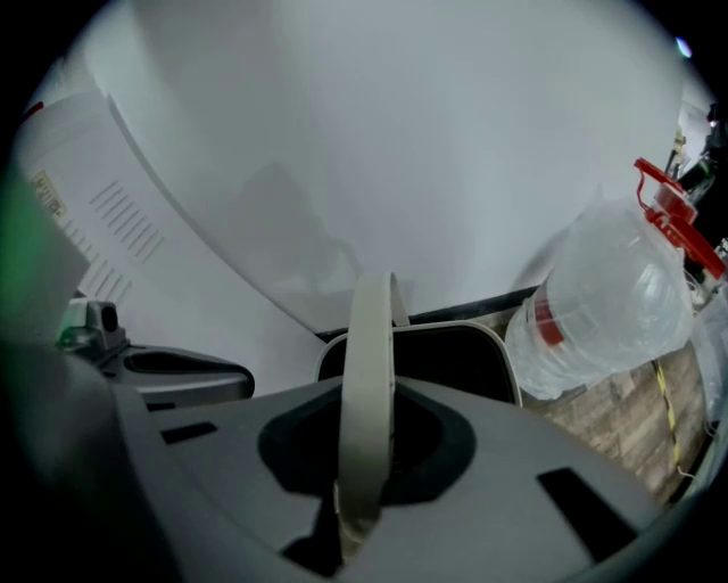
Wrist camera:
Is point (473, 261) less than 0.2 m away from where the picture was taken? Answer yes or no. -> no
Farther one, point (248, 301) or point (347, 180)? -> point (248, 301)
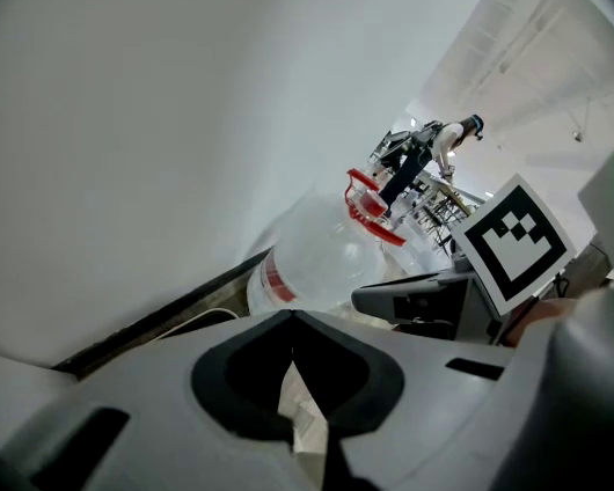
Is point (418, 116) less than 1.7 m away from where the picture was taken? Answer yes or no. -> no
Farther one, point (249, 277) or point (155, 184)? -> point (249, 277)
